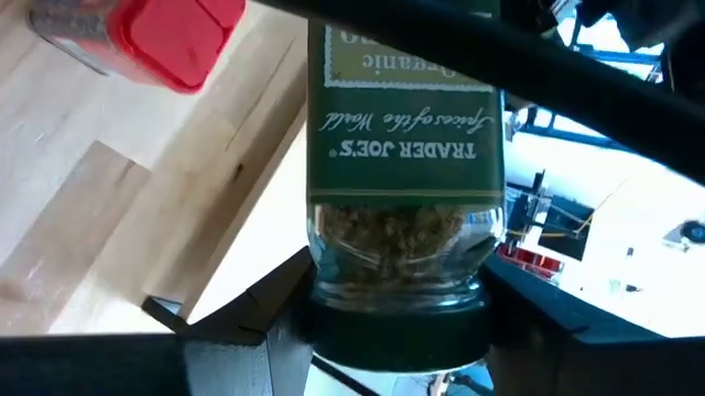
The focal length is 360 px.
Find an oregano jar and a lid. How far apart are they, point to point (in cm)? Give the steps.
Oregano jar: at (404, 188), depth ≈ 7.2 cm
Lid: at (424, 341), depth ≈ 7.0 cm
Offset across the image ≈ 3.0 cm
Depth offset = 7.2 − 7.0 = 0.2 cm
Distance = √(offset across the image² + depth offset²) = √(3.0² + 0.2²) = 3.0 cm
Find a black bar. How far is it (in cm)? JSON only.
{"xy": [490, 43], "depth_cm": 4.5}
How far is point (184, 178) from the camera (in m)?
0.28
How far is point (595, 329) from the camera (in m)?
0.06
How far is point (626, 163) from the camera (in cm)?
271.7
